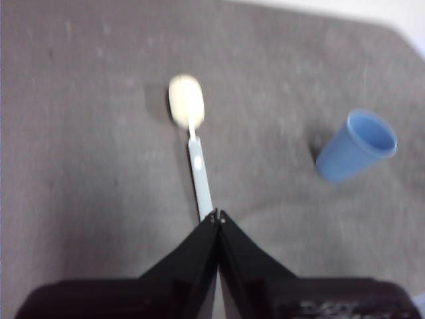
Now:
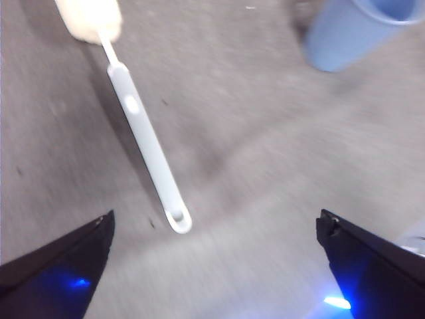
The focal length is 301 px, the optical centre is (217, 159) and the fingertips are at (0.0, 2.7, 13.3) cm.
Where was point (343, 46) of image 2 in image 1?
[342, 164]
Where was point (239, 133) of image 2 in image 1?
[262, 202]
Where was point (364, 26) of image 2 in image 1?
[356, 153]
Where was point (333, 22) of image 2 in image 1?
[336, 148]
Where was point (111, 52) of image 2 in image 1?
[193, 132]
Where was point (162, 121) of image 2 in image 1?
[213, 179]
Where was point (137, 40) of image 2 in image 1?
[208, 132]
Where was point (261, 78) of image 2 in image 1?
[284, 172]
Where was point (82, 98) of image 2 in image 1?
[166, 153]
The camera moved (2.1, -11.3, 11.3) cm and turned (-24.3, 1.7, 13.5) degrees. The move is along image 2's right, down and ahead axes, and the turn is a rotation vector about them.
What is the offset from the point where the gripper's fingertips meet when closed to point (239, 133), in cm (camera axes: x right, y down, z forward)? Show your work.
Match in image 1: (262, 202)
Lens distortion: small
With the camera's turn undone = (262, 202) rotated by (24.3, -1.7, -13.5) degrees = (248, 62)
Disparity in y = 62 - 133 = -71 px
Pixels from centre = 62 - 159 = -97 px
Depth = (focal length * move down - pixels from centre * move ahead) / disparity = (301 * (-11.3) - (-97) * 11.3) / (-71) = (-3401.3 - (-1096.1)) / (-71) = -2305.2 / (-71) = 32.5 cm
Right of the camera = (x - centre x) * depth / focal length = (239 - 217) * 32.5 / 301 = 2.4 cm
Down from the camera = (y - centre y) * depth / focal length = (133 - 159) * 32.5 / 301 = -2.8 cm
Offset = (right, down, depth) - fingertips = (2.4, -2.8, 32.5) - (0.0, 2.7, 13.3) = (2.4, -5.5, 19.2) cm
Between the fingers? no
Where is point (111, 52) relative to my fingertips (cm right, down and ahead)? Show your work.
Match in image 1: (193, 132)
Lens distortion: small
With the camera's turn undone = (193, 132) rotated by (24.3, -1.7, -13.5) degrees = (157, -1)
Disparity in y = -1 - 52 = -53 px
Pixels from centre = -1 - 159 = -160 px
Depth = (focal length * move down - pixels from centre * move ahead) / disparity = (301 * (-11.3) - (-160) * 11.3) / (-53) = (-3401.3 - (-1808)) / (-53) = -1593.3 / (-53) = 30.1 cm
Right of the camera = (x - centre x) * depth / focal length = (111 - 217) * 30.1 / 301 = -10.6 cm
Down from the camera = (y - centre y) * depth / focal length = (52 - 159) * 30.1 / 301 = -10.7 cm
Offset = (right, down, depth) - fingertips = (-10.6, -10.7, 30.1) - (0.0, 2.7, 13.3) = (-10.6, -13.4, 16.8) cm
Between the fingers? no
